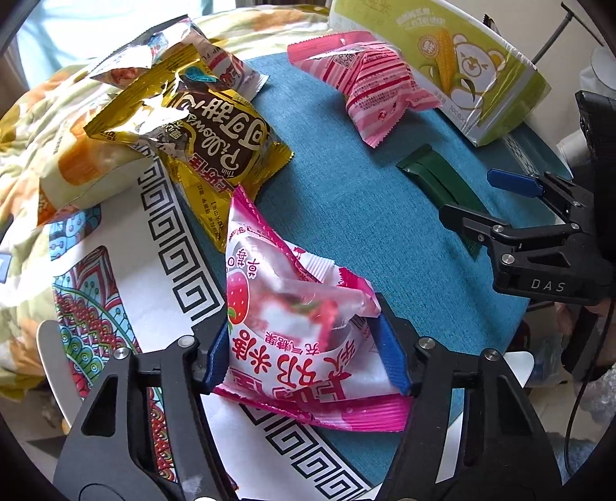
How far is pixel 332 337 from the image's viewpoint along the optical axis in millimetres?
77

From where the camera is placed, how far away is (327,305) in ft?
0.259

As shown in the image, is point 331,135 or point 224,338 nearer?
point 224,338

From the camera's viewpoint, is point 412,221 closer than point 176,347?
No

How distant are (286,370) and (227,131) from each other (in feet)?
0.374

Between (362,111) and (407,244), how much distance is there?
0.104 m

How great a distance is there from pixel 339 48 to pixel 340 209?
0.147 meters

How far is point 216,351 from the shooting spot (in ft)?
0.240

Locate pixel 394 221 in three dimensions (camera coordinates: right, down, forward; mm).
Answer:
(60, -12, 160)

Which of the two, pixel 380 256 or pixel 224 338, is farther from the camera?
pixel 380 256

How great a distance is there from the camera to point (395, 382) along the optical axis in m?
0.071

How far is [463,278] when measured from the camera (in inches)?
5.92

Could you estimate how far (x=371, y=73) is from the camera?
0.150m

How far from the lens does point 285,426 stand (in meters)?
0.101

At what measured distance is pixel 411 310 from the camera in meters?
0.136

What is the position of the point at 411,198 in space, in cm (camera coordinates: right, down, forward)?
(7.9, -3.0, 17.0)

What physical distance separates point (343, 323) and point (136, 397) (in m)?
0.081

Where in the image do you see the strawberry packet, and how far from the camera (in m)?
(284, 307), 0.080 m
